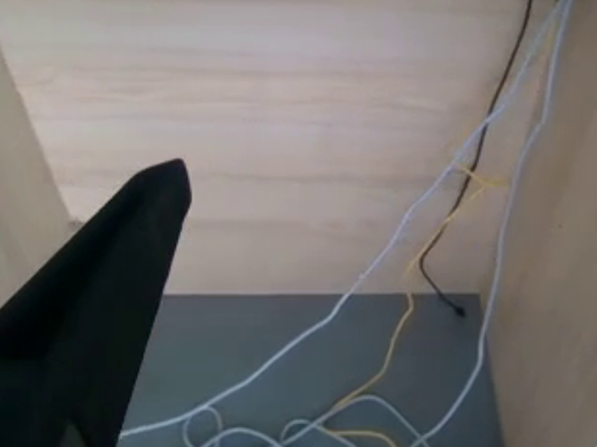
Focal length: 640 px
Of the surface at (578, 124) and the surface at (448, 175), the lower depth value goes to the surface at (578, 124).
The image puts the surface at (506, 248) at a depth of 1.079 meters.
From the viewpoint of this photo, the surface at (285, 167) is 1.073 meters away.
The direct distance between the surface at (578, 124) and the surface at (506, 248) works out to 0.349 meters.
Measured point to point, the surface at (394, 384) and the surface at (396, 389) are 0.012 meters apart.
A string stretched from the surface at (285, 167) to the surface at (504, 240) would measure 0.398 meters.
